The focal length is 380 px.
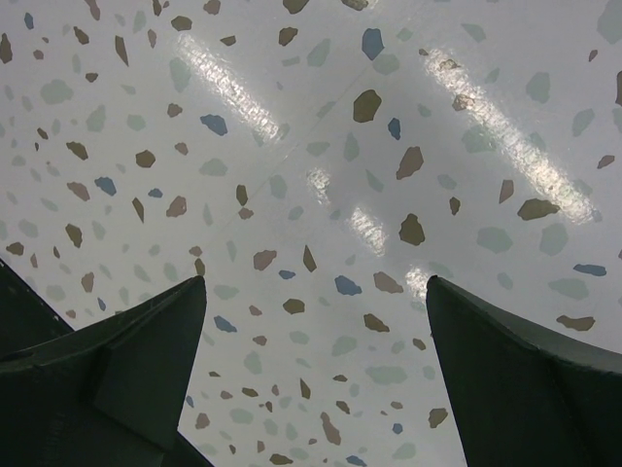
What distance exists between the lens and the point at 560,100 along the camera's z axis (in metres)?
0.192

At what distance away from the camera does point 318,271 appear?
25.6 cm

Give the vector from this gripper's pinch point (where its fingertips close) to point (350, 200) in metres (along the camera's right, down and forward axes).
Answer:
(0.021, -0.042, 0.086)

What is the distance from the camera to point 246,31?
22.1 centimetres

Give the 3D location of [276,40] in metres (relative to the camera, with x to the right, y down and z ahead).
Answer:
(-0.024, -0.114, 0.218)

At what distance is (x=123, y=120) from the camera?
0.258 m

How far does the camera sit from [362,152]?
0.737 ft

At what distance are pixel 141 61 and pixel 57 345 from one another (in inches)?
8.64

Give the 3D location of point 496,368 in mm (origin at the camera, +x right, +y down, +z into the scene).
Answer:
(43, 31, 91)

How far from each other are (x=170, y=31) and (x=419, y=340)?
0.250 m

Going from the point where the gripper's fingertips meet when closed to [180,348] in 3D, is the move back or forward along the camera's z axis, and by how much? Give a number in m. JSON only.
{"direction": "back", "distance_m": 0.028}

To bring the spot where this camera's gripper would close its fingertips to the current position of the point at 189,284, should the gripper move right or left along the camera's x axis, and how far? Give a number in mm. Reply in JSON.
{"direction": "left", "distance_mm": 43}

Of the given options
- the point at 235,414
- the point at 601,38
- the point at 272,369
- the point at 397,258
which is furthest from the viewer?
the point at 235,414

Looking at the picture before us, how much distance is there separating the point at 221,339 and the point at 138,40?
213mm

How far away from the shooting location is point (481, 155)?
8.21 inches

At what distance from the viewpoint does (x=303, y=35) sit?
0.213 meters

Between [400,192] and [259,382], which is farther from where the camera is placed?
[259,382]

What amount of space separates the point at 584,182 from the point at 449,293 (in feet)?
0.433

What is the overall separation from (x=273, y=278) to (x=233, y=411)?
13.0 centimetres

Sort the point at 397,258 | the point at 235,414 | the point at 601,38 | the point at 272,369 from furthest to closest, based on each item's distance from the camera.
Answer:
1. the point at 235,414
2. the point at 272,369
3. the point at 397,258
4. the point at 601,38

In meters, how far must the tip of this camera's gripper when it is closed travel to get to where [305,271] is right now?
0.109

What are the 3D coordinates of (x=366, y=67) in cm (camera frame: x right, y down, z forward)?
(2.7, -9.5, 21.0)

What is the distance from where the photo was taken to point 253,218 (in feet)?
0.839

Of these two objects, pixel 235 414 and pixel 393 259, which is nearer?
pixel 393 259

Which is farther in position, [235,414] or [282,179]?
[235,414]

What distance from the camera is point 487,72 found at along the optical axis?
196 millimetres
